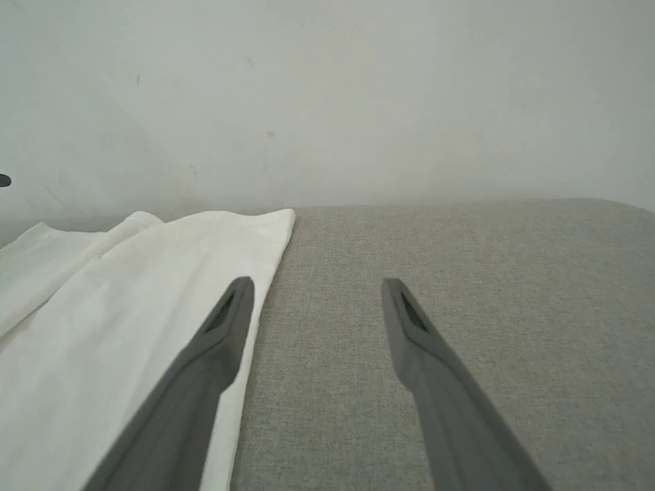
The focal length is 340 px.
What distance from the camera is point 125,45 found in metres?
0.387

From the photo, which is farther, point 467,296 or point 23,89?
point 23,89

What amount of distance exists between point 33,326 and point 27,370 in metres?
0.043

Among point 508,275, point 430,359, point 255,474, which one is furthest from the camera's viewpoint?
point 508,275

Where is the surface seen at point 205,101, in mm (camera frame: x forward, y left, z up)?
(429, 158, 185)

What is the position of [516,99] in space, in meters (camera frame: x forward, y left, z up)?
(0.405, -0.226, 0.175)

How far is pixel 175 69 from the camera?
0.403 meters

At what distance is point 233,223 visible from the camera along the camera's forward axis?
354mm

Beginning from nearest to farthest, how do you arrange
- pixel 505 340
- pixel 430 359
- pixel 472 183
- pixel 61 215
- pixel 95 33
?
pixel 430 359
pixel 505 340
pixel 95 33
pixel 472 183
pixel 61 215

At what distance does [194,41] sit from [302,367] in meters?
0.382

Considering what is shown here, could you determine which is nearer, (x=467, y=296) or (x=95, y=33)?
(x=467, y=296)

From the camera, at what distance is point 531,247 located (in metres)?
0.300

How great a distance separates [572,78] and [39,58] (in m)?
0.646

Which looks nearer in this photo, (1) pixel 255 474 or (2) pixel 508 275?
(1) pixel 255 474

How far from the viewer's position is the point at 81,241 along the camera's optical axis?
0.349m

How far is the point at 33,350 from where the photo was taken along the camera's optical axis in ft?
0.762

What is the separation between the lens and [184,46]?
0.385 metres

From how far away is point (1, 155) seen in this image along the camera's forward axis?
502mm

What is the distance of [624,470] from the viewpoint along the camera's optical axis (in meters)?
0.162

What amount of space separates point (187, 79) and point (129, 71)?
0.244ft

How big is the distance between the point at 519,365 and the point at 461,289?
2.67 inches

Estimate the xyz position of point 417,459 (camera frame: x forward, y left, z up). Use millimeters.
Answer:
(172, -45, -109)

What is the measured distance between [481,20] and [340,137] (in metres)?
0.198
